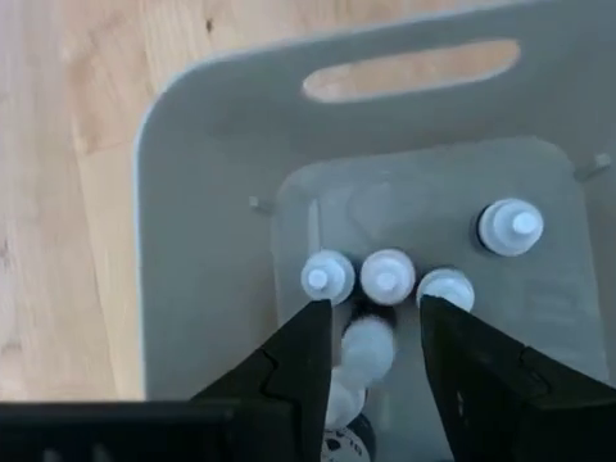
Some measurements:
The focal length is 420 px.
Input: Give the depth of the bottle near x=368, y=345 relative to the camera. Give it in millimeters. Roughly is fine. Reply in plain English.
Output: The bottle near x=368, y=345 sits 132 millimeters from the camera.
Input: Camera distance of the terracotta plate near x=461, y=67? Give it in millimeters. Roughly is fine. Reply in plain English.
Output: I don't see the terracotta plate anywhere in the frame.
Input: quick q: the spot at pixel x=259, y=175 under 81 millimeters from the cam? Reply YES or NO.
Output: NO
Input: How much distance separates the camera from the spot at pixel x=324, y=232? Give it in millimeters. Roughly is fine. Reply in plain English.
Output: The estimated depth of the spot at pixel x=324, y=232 from the camera is 173 millimeters.
